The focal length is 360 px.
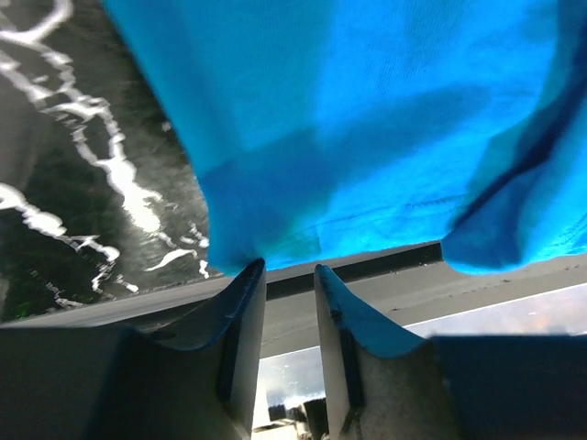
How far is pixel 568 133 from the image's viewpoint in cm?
9.3

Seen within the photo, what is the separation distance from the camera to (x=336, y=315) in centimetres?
8.9

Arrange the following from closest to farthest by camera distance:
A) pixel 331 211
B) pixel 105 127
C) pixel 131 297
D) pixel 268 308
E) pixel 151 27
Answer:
1. pixel 151 27
2. pixel 105 127
3. pixel 331 211
4. pixel 131 297
5. pixel 268 308

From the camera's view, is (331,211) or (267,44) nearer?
(267,44)

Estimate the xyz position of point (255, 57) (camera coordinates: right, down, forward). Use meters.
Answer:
(-0.008, -0.035, 0.076)

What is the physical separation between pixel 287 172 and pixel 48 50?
64 mm

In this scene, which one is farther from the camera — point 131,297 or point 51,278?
point 131,297

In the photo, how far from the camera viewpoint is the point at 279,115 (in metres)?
0.091

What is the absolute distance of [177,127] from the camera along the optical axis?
0.090 meters

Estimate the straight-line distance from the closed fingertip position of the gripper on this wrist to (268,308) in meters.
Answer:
0.074

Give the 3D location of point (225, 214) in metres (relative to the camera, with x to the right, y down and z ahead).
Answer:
(-0.023, -0.003, 0.119)

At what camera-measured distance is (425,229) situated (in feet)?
0.478

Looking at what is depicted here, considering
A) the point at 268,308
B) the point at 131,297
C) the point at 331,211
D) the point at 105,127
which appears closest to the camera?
the point at 105,127

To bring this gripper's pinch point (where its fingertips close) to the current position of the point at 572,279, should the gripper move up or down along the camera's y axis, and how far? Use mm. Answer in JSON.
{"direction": "down", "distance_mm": 27}

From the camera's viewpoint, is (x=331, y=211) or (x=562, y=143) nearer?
(x=562, y=143)

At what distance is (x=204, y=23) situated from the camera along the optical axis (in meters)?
0.067

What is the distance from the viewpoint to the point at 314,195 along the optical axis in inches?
4.70

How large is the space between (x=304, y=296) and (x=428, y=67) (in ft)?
0.499

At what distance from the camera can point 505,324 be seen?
412mm

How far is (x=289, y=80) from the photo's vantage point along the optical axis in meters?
0.082

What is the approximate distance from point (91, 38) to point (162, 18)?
1.8cm

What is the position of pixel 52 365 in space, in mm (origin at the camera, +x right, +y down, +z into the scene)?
(-21, 12, 31)

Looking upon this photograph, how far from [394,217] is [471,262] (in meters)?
0.035

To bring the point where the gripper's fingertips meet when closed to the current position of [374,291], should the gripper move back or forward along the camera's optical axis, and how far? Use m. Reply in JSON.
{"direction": "forward", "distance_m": 0.075}

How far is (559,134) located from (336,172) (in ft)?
0.210

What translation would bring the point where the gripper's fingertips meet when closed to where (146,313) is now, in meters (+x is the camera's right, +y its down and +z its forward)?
(-0.078, 0.029, 0.041)

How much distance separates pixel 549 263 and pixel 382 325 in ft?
0.752
